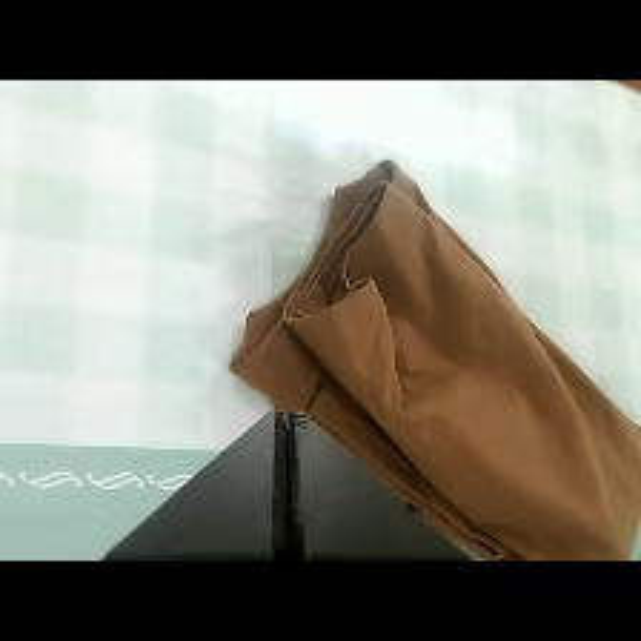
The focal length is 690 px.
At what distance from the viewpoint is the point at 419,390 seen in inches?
17.96

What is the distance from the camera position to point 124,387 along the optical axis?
1.287 feet

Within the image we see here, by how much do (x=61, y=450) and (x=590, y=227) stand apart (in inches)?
18.64

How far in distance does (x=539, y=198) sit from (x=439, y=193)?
106 mm

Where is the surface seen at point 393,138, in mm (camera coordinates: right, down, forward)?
(72, -146, 520)

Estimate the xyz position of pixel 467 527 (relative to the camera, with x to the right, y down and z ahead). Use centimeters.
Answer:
(11.3, 13.1, 45.9)

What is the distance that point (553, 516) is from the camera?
46.8 cm

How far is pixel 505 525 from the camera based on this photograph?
0.465 metres

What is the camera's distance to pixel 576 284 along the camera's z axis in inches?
22.78

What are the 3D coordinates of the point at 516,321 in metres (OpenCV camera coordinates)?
(0.150, -0.007, 0.473)

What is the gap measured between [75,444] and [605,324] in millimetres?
441

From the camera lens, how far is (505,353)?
476 millimetres

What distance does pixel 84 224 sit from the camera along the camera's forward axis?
1.314ft

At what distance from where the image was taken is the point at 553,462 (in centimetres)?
48.3

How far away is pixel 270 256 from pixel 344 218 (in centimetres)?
6.3

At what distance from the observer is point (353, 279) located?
46.3 cm

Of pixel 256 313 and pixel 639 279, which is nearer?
pixel 256 313

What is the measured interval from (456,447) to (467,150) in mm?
248

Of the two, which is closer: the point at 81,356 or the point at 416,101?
the point at 81,356

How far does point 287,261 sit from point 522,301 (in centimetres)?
20.6
